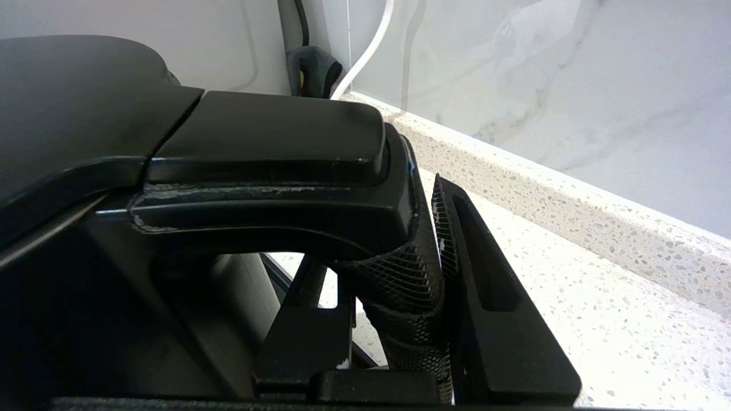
What's the range from the camera to the spot at (320, 190)? No need to be exact. Answer: Roughly 7 centimetres.
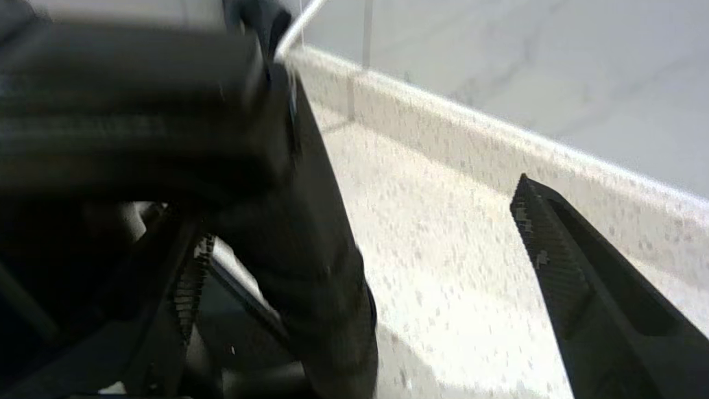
What's the range from the camera to the spot at (639, 173)? No need to be exact. Answer: Roughly 28 centimetres.
